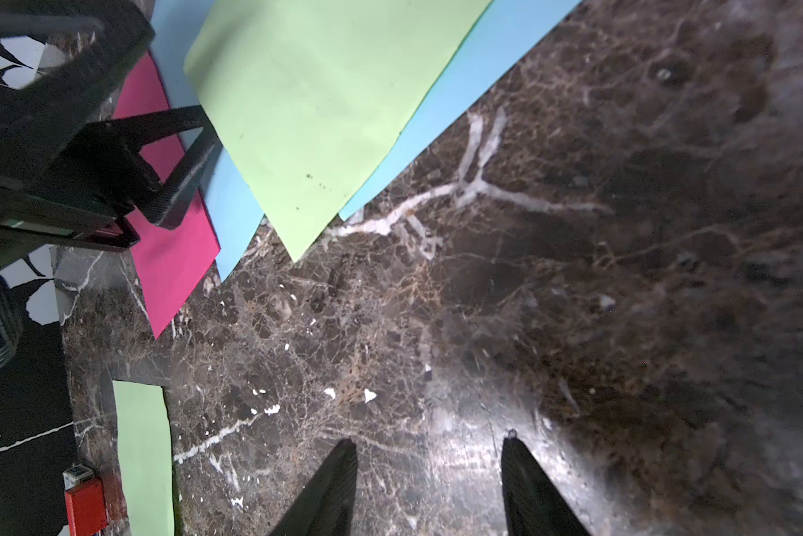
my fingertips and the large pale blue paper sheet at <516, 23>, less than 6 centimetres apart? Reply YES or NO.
NO
